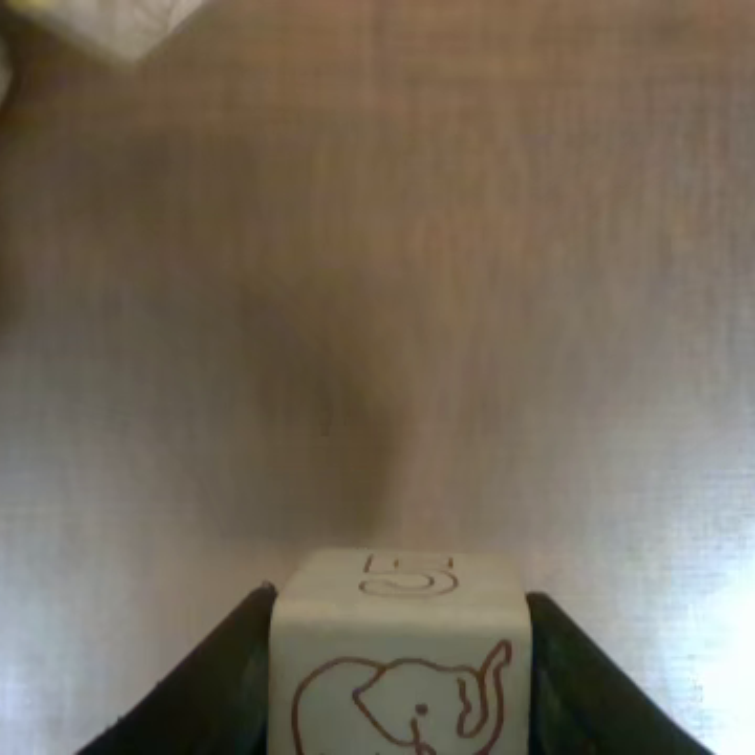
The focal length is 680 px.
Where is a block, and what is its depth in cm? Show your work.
Location: (399, 674)
Opposite edges: (271, 652), (529, 652)
Span in pixels = 529 - 271 = 258 px
Actual span ≈ 3.0 cm
Depth = focal length · actual span / span in pixels = 680 · 3.0 / 258 = 7.9 cm
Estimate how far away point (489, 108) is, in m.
0.113
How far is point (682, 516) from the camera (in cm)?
12.6
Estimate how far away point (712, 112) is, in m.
0.112
